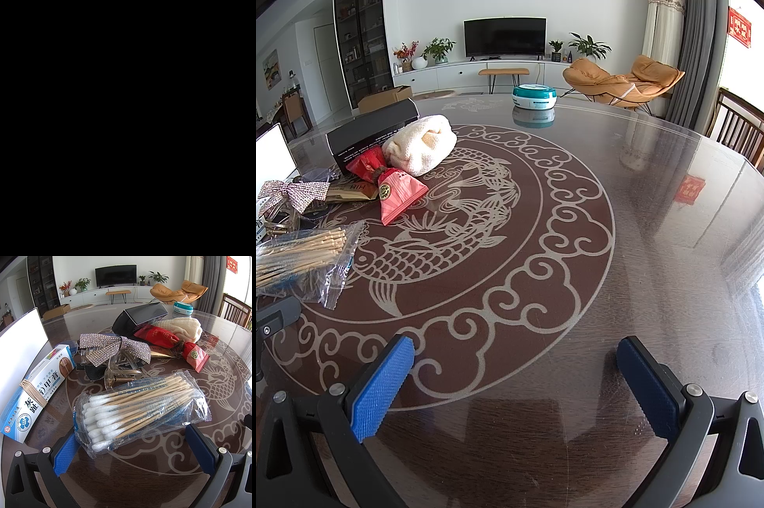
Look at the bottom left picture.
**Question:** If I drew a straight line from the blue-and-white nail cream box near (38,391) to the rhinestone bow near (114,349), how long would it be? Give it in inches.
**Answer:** 4 in

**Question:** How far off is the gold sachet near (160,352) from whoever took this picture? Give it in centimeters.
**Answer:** 18 cm

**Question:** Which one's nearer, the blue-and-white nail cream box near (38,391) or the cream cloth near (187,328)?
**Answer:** the blue-and-white nail cream box

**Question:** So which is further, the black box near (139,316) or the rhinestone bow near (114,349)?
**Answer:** the black box

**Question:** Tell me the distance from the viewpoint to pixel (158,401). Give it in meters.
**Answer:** 0.11 m

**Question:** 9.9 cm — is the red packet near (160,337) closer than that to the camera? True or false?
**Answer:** false

